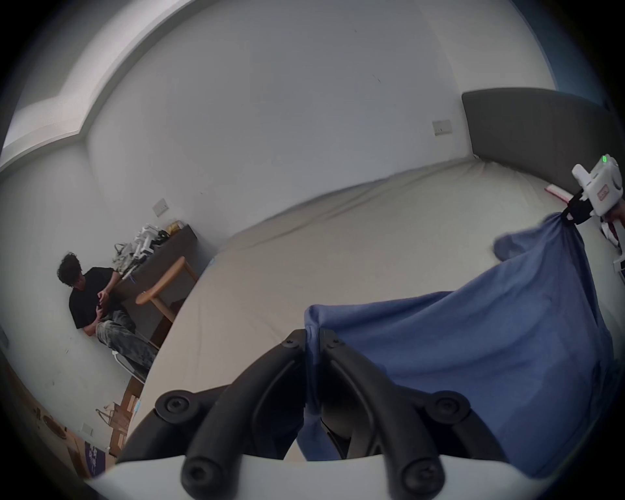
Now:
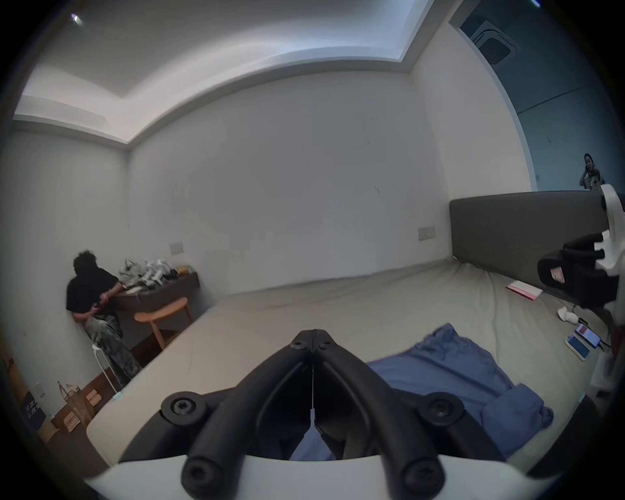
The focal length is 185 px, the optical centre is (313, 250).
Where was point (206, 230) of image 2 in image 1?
[185, 173]
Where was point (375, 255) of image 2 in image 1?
[389, 155]
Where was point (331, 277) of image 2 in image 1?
[342, 187]
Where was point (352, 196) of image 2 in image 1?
[350, 90]
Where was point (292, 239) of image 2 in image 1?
[286, 151]
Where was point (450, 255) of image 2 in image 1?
[471, 153]
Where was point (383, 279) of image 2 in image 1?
[406, 180]
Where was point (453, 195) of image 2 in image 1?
[464, 87]
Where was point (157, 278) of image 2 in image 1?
[146, 247]
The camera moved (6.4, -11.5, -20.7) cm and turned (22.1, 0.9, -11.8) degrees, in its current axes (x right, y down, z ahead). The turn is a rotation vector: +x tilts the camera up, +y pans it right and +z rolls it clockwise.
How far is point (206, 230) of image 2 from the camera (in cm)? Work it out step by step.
Same point in image 1: (185, 173)
Lens distortion: too large to triangulate
Depth by eye ≈ 138.1 cm
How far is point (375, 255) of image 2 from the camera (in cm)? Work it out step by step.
Same point in image 1: (389, 155)
Lens distortion: too large to triangulate
Depth by eye ≈ 136.9 cm
